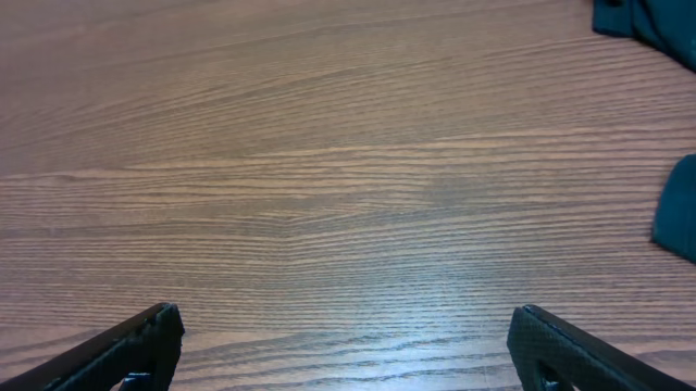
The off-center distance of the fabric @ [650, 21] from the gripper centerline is 27.2 centimetres right.
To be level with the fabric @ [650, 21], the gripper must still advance 28.0 centimetres.
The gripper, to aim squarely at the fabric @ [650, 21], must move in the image up.
